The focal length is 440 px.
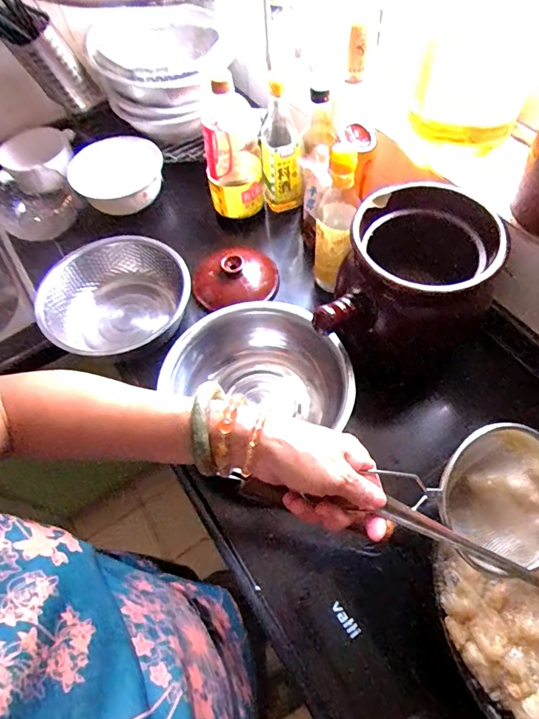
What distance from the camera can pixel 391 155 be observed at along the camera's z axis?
71.8 centimetres

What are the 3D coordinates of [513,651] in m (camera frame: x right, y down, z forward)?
(0.222, 0.265, 0.400)

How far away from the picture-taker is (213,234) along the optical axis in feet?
3.005

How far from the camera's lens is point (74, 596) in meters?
0.231

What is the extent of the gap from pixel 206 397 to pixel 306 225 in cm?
58.4

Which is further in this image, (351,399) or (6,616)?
(351,399)

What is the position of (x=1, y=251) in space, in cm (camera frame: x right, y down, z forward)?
(-59.4, -23.9, 97.4)

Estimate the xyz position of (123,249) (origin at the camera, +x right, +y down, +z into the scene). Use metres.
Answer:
(-0.255, -0.192, 0.768)

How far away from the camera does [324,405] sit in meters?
0.593

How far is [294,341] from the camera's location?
0.615 m

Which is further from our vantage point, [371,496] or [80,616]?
[371,496]

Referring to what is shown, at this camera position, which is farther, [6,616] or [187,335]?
[187,335]

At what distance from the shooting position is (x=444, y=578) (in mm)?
432

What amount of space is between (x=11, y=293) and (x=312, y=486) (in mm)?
968

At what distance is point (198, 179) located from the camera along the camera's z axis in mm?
869

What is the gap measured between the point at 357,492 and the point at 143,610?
17.8 cm

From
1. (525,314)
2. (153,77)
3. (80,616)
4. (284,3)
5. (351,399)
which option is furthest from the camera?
(284,3)

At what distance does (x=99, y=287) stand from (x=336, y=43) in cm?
66.8

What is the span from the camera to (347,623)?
0.523 meters

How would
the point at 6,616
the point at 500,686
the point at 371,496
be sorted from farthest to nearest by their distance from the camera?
the point at 500,686
the point at 371,496
the point at 6,616

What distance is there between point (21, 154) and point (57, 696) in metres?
1.004

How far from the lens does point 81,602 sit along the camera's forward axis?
23.4 cm

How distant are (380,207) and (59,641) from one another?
1.839ft
